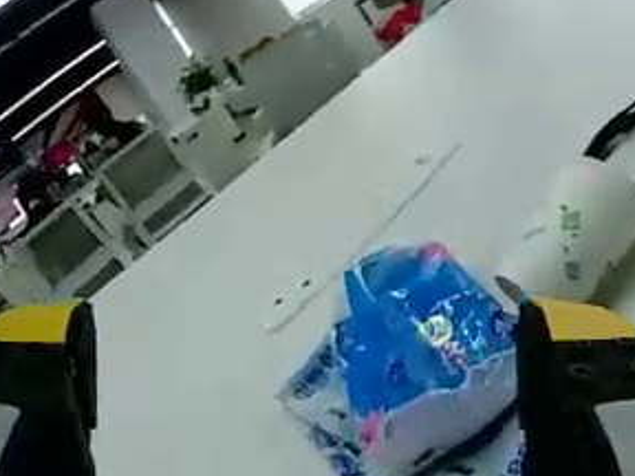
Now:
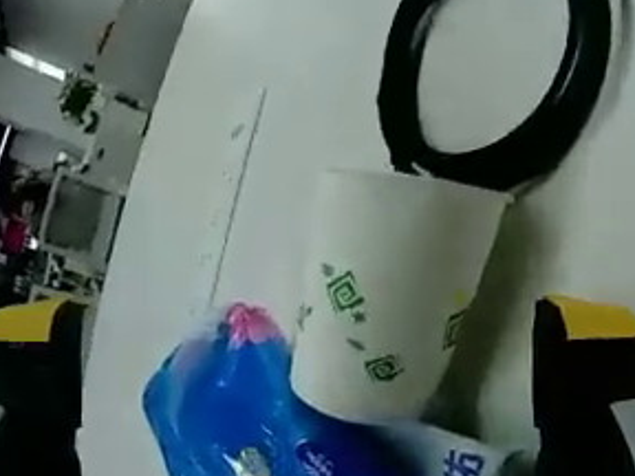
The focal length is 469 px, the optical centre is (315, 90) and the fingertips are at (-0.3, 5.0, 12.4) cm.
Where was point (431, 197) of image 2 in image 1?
[627, 194]
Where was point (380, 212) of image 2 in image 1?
[602, 187]
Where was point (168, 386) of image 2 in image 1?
[373, 273]
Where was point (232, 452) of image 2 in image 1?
[421, 318]
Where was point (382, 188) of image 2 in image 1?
[608, 175]
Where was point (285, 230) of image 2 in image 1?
[451, 230]
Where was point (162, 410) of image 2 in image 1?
[364, 281]
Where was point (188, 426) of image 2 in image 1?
[387, 299]
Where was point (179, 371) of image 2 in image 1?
[382, 266]
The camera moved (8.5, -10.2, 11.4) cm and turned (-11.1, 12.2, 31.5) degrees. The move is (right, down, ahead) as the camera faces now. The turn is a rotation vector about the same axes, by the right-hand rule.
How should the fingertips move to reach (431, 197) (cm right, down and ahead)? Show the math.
Same point in image 1: (627, 194)
Lens distortion: too large to triangulate
Depth ≈ 12.6 cm
Right of the camera ≈ 3.3 cm
Down from the camera ≈ 3.0 cm
From the fingertips = (right, down, depth) - fingertips = (3.3, 3.0, 12.6) - (-0.3, 5.0, 12.4) = (3.6, -2.0, 0.2) cm
Between the fingers? no
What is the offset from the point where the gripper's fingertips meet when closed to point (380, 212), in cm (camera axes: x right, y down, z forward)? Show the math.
Same point in image 1: (602, 187)
Lens distortion: too large to triangulate
Depth ≈ 13.0 cm
Right of the camera ≈ 1.9 cm
Down from the camera ≈ 3.5 cm
From the fingertips = (right, down, depth) - fingertips = (1.9, 3.5, 13.0) - (-0.3, 5.0, 12.4) = (2.2, -1.5, 0.6) cm
Between the fingers? maybe
